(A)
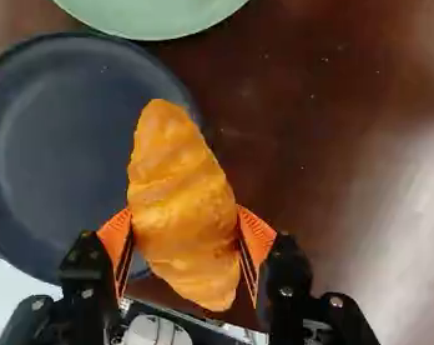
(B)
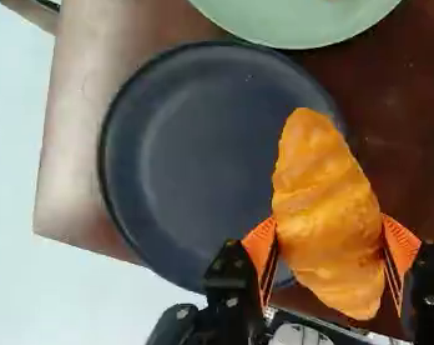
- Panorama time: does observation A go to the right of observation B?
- yes
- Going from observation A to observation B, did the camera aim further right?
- no
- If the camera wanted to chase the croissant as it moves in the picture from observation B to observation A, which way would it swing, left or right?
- left
